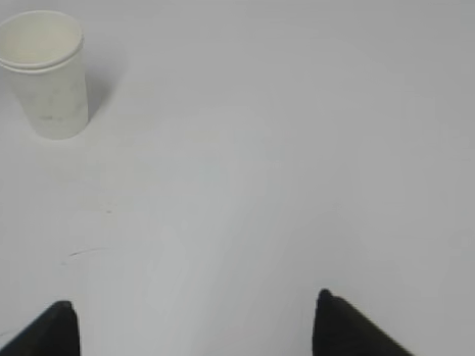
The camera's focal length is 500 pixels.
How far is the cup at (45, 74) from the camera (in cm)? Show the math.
True span ≈ 6.6 cm
Edges: (13, 92), (82, 54)
Span in the image = √((82 - 13)² + (92 - 54)²) = 79 px
Distance = focal length × true span / span in the image = 500 × 6.6 / 79 = 41.8 cm
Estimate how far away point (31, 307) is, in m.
0.366
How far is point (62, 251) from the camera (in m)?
0.395
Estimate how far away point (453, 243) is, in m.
0.405
